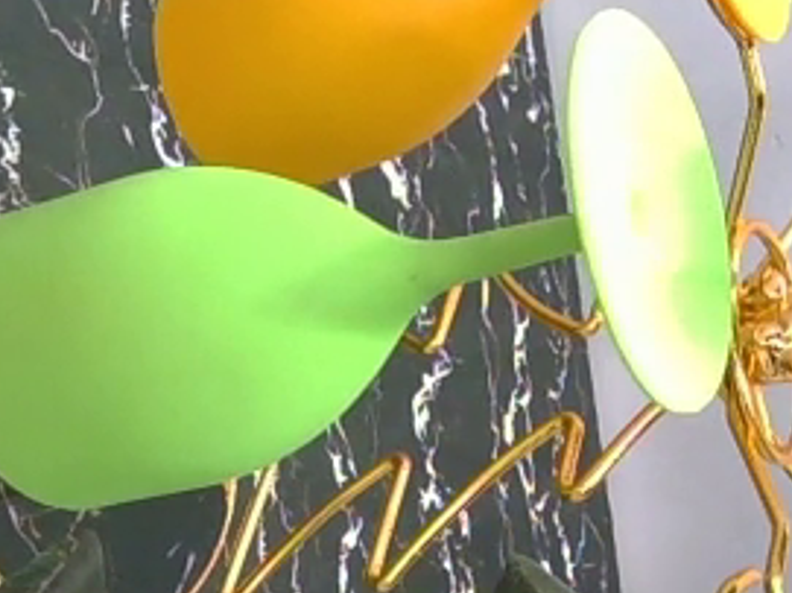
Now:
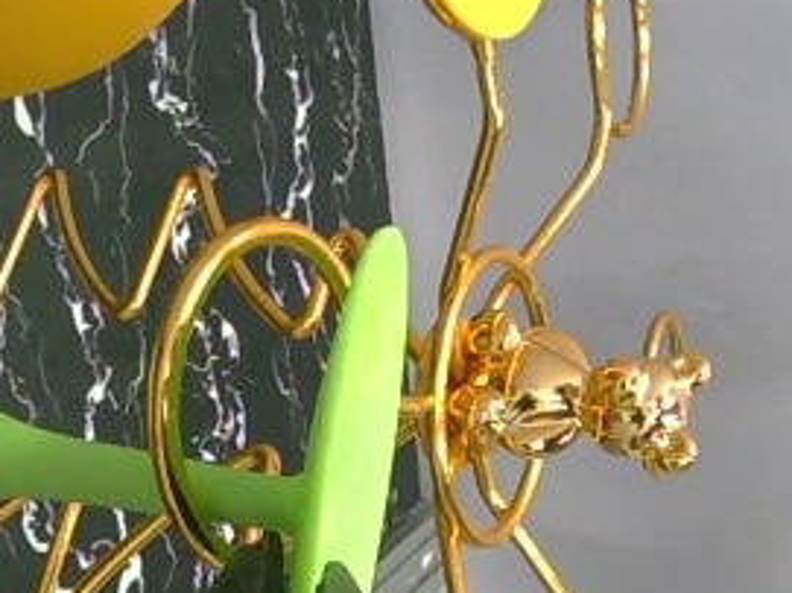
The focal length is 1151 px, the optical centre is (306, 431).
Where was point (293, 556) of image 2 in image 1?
moved
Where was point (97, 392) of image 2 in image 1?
[351, 539]
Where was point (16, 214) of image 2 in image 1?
hidden
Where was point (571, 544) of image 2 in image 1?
out of view
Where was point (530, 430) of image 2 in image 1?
out of view
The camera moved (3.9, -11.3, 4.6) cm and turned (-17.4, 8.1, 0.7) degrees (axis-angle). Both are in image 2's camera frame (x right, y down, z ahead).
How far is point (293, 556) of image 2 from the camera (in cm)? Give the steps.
Same point in image 1: it moved, so can't triangulate
Depth ~ 13.2 cm
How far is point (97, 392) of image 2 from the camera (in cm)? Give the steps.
Same point in image 1: (351, 539)
Lens distortion: small
Without the rotation = (351, 539) rotated by (17.4, -8.1, -0.7) degrees = (185, 185)
Disparity in y = 185 - 392 = -207 px
Pixels from centre = 185 - 431 = -246 px
Depth = (focal length * move down - pixels from centre * move ahead) / disparity = (1151 * (-11.3) - (-246) * 4.6) / (-207) = (-13006.3 - (-1131.6)) / (-207) = -11874.7 / (-207) = 57.4 cm
